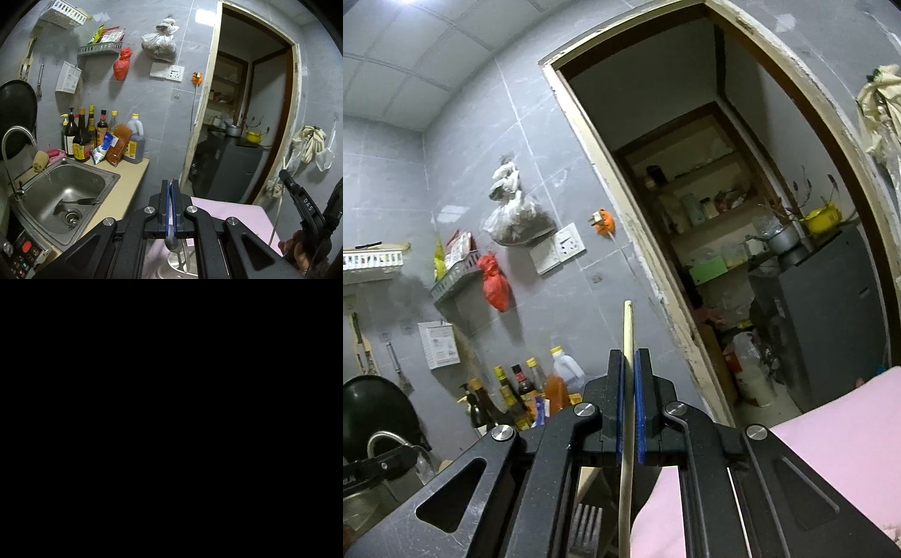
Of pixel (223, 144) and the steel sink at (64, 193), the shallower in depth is the steel sink at (64, 193).
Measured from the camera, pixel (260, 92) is 128 cm away.
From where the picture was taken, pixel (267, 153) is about 106 cm away.
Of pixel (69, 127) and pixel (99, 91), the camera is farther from pixel (99, 91).
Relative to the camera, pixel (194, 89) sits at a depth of 63 cm.
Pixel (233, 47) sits 139 cm from the camera.
